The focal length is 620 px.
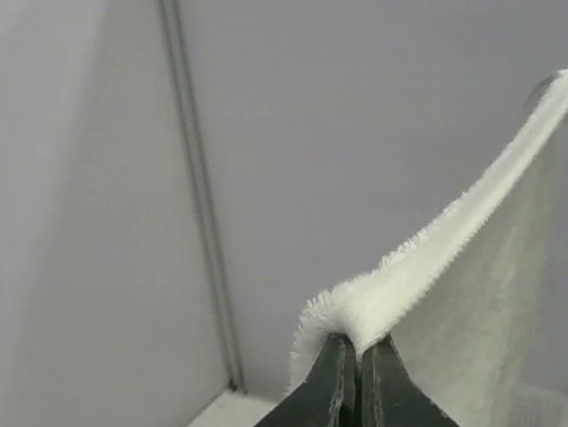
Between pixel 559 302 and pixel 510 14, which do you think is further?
pixel 559 302

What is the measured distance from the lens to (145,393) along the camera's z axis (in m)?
1.079

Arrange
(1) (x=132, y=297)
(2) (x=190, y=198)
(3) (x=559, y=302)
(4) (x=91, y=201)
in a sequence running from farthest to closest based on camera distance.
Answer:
(2) (x=190, y=198) → (1) (x=132, y=297) → (4) (x=91, y=201) → (3) (x=559, y=302)

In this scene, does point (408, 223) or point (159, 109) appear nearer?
point (408, 223)

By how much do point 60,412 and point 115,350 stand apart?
12.5 centimetres

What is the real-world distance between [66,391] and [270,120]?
0.524 metres

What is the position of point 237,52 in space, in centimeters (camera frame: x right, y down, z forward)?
(-7.1, -25.6, 102.8)

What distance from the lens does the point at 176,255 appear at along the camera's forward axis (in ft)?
3.703

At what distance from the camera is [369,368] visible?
0.111 m

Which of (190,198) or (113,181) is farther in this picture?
(190,198)

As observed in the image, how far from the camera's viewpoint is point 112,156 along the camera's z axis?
0.998m

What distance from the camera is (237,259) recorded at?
3.874ft

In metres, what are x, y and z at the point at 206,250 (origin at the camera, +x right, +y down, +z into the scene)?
(-0.144, 0.071, 1.189)

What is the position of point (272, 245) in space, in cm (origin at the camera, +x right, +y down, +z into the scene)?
(-1.9, 5.9, 112.7)

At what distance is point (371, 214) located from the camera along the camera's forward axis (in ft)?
3.281

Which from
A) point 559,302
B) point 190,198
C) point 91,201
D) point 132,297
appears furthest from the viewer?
point 190,198

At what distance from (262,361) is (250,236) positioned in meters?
0.273

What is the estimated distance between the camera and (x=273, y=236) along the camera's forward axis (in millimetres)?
1118

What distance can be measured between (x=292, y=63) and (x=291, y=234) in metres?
0.292

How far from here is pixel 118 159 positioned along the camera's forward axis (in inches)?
39.65

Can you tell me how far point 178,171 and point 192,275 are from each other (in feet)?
0.635

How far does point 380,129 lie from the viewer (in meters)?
0.942

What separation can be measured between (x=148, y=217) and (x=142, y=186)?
53mm
